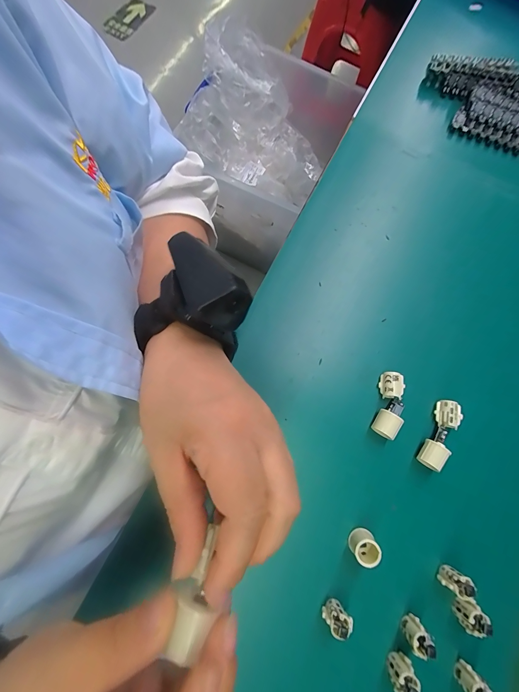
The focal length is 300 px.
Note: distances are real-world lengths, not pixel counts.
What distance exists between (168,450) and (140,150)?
0.20 metres

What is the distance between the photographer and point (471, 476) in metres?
0.26

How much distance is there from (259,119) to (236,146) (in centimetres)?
14.9

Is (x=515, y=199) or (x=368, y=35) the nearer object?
(x=515, y=199)

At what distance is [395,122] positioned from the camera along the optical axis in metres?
0.35

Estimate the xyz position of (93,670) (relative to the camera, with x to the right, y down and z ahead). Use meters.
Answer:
(-0.066, 0.129, 0.118)

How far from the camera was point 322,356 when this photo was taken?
276mm

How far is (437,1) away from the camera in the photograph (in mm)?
431

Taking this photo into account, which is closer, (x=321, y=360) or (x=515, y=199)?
(x=321, y=360)

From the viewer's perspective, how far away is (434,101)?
367 millimetres

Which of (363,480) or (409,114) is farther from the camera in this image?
(409,114)

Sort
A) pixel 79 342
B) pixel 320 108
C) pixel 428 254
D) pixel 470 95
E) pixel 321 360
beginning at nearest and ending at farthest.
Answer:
pixel 79 342 → pixel 321 360 → pixel 428 254 → pixel 470 95 → pixel 320 108

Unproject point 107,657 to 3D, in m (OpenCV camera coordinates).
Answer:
(-0.061, 0.126, 0.120)

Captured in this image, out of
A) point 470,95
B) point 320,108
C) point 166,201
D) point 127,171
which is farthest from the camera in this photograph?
point 320,108

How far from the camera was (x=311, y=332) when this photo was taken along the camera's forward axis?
281 mm

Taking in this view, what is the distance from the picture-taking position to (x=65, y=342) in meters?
0.14

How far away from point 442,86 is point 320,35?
41.24 inches

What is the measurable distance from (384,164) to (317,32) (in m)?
1.16

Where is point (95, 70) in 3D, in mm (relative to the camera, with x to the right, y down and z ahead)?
(-97, -162, 176)

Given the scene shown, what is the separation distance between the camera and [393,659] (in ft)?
0.70

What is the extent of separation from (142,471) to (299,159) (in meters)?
0.75

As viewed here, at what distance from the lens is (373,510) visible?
244 mm

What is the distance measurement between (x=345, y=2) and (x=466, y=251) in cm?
113.5
